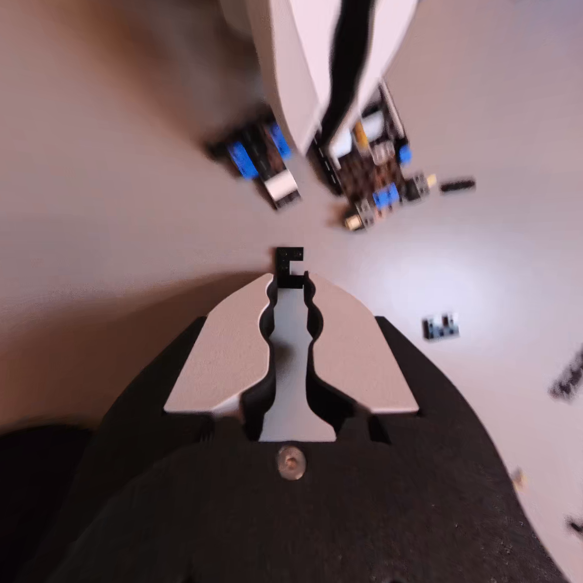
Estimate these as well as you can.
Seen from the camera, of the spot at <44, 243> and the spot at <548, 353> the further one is the spot at <548, 353>.
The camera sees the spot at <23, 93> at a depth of 5 in.
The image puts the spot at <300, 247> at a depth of 6 in.
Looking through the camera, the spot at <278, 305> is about 6 in away.
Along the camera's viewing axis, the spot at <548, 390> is 8 in out.
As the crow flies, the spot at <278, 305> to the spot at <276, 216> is 2 in.
